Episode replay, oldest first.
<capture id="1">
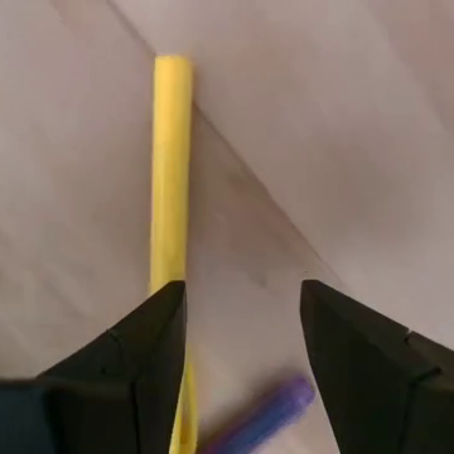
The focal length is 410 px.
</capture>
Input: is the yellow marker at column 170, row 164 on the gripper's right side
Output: No
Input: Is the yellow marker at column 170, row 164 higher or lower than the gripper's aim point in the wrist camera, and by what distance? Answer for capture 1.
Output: Up by 35 mm
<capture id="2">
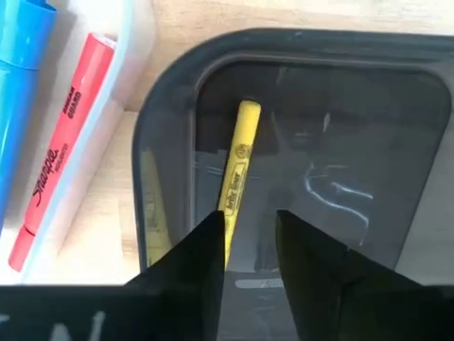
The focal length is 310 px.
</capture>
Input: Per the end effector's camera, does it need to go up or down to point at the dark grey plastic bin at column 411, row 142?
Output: Up
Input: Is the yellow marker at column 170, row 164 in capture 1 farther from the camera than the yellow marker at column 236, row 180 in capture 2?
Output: No
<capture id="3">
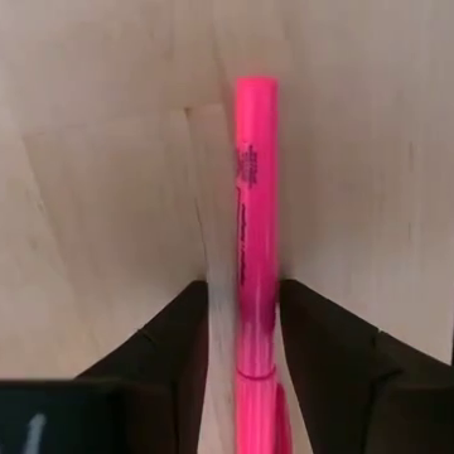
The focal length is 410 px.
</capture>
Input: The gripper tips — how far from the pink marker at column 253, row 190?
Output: Approx. 33 mm
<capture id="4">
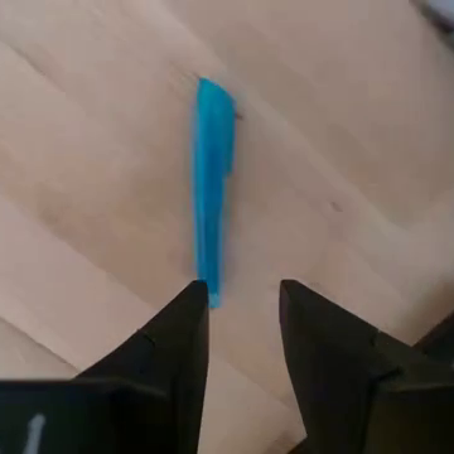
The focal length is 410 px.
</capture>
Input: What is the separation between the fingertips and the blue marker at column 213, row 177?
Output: Approx. 60 mm
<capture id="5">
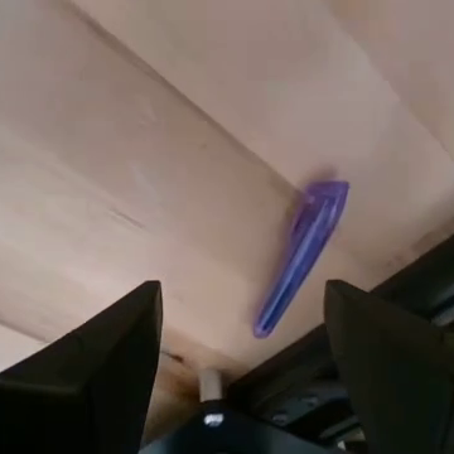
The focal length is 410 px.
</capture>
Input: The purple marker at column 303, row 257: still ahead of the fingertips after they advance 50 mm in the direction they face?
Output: Yes
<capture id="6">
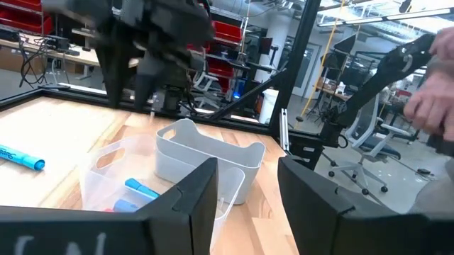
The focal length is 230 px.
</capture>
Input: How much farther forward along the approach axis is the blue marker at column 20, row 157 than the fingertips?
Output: Approx. 226 mm
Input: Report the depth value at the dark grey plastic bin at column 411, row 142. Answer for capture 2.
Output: Approx. 149 mm
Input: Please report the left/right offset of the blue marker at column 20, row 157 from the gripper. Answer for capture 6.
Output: Left by 341 mm
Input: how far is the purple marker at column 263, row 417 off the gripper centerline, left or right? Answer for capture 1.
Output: Right by 8 mm
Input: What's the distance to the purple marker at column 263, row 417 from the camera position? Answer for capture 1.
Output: Approx. 135 mm
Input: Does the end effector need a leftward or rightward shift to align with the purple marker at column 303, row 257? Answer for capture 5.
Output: Right
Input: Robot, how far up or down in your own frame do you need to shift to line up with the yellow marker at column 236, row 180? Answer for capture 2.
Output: Up by 4 mm
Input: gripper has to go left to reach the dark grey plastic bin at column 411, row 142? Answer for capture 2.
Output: No
